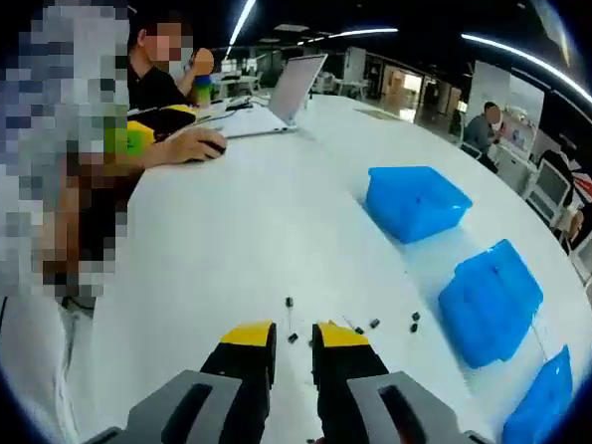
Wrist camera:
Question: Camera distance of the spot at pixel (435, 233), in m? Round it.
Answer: About 0.28m

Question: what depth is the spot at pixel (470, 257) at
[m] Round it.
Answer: About 0.24m

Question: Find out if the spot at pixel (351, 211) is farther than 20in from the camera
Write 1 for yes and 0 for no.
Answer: 0

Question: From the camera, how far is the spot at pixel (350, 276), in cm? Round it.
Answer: About 22cm

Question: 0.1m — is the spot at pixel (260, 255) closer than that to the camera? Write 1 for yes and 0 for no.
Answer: 0

